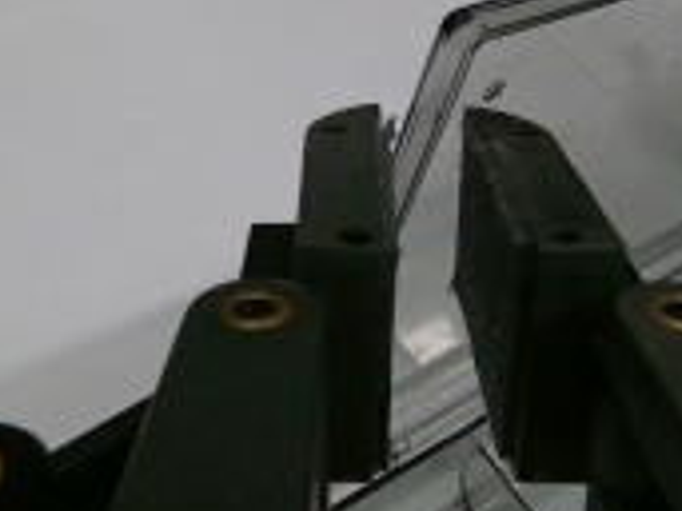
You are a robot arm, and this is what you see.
Operator: How far is the surface at column 301, row 1 from me, looking through this camera?
a: 69.2 cm b: 35.8 cm c: 133.6 cm d: 258.1 cm
Robot: b
Operator: Check whether the distance from the camera to the surface at column 241, row 117 is below 66 cm.
a: No b: Yes
Robot: b
Operator: Calculate the distance from the surface at column 301, row 1 to the surface at column 309, row 9.
Robot: 0.6 cm
